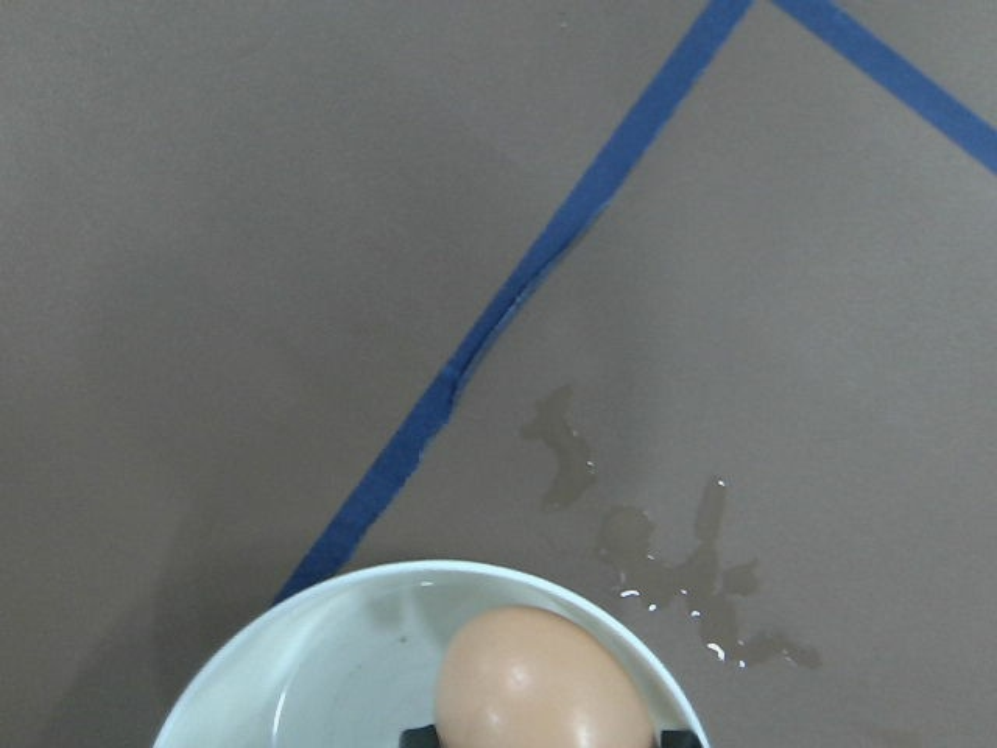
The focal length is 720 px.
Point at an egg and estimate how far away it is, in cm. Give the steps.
Position in the image: (527, 681)
Edges: (440, 677), (628, 677)
Apparent size = 628 − 440 = 188 px
Physical size ≈ 4.0 cm
Distance from the camera = focal length × physical size / apparent size = 720 × 4.0 / 188 = 15.3 cm
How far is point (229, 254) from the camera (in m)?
0.194
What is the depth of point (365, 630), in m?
0.191
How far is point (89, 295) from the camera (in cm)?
19.2
